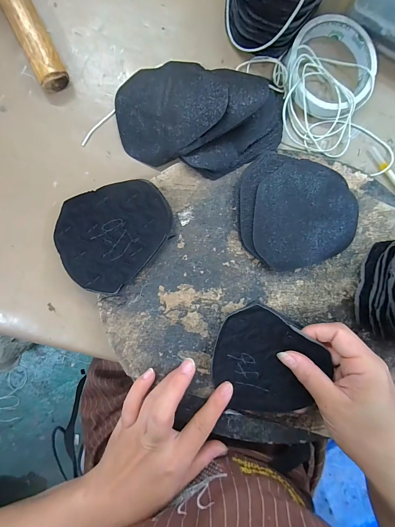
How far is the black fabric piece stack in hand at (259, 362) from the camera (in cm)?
24.4
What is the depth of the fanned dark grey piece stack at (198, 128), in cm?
23.6
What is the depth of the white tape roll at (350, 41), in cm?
25.6
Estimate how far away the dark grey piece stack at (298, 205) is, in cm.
25.2
